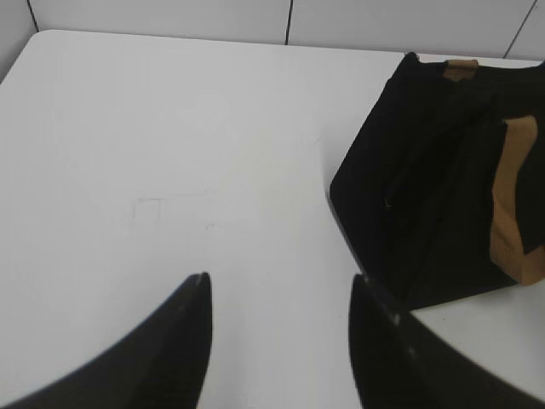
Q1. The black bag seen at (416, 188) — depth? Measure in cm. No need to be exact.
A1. 34 cm.

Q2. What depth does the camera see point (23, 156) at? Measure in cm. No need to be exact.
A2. 50 cm.

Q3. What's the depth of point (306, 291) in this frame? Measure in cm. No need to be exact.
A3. 40 cm.

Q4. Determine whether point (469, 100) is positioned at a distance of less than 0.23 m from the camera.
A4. No.

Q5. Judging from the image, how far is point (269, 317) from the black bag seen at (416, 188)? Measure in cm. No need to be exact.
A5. 17 cm.

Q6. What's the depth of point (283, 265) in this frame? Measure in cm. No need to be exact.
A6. 42 cm.

